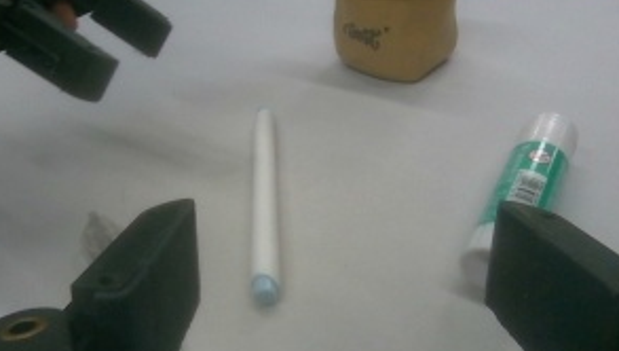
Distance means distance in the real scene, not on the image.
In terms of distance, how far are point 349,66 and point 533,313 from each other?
0.287 m

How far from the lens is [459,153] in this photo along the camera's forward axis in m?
0.252

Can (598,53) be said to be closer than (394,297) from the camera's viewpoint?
No

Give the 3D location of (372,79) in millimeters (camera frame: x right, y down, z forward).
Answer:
(44, -67, 328)

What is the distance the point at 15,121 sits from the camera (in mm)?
352

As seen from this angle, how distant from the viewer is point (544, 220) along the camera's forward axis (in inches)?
3.24

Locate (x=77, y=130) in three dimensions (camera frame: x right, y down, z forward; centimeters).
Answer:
(-16.9, -3.3, 33.0)

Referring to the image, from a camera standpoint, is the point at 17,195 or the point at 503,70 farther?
the point at 503,70

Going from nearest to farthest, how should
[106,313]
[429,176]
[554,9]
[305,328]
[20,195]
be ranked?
1. [106,313]
2. [305,328]
3. [429,176]
4. [20,195]
5. [554,9]

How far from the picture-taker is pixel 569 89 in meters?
0.285

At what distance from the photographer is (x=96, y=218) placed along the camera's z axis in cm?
24.8

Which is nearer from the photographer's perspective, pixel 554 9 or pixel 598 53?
pixel 598 53

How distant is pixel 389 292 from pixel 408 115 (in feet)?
0.439

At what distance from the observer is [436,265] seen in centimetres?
19.7

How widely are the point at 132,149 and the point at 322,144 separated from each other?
127mm

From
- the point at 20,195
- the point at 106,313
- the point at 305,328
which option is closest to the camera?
the point at 106,313

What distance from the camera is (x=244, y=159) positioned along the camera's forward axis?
27.5 cm

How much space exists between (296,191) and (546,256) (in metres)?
0.176

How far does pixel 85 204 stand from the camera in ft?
0.862

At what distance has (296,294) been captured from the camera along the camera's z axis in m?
0.195

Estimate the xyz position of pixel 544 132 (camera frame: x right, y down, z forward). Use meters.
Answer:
(0.109, -0.020, 0.216)

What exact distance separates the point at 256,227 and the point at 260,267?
0.085ft

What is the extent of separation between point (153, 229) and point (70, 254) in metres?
0.179
